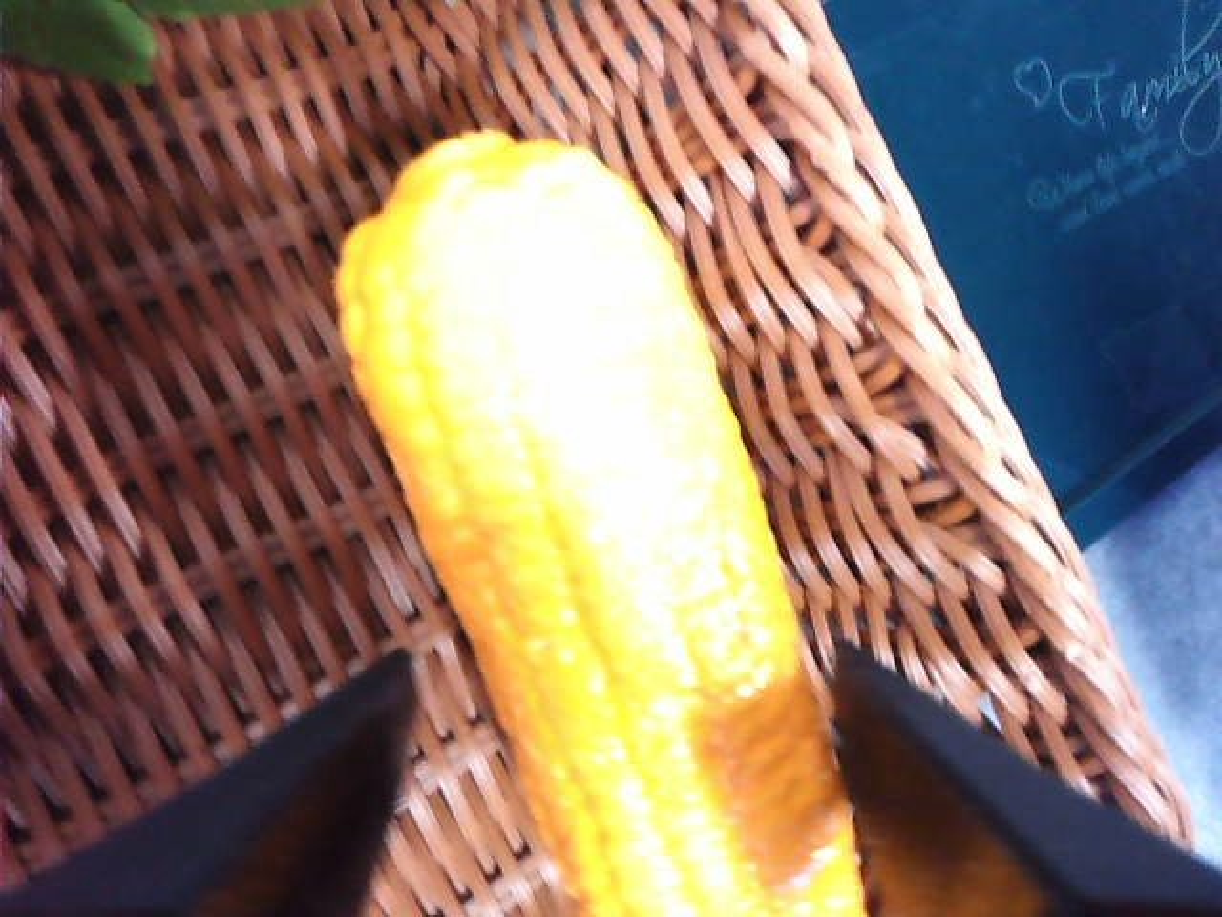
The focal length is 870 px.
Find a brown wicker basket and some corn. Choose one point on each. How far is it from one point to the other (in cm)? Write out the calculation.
Brown wicker basket: pixel (191, 476), depth ~ 13.0 cm
Corn: pixel (592, 553), depth ~ 10.3 cm
Offset in the image plane ~ 6.2 cm
Depth offset = 13.0 - 10.3 = 2.7 cm
Total distance = sqrt(offset in the image plane**2 + depth offset**2) = sqrt(6.2**2 + 2.7**2) = 6.8 cm
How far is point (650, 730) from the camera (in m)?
0.107
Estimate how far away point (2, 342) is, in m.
0.122
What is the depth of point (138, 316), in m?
0.129
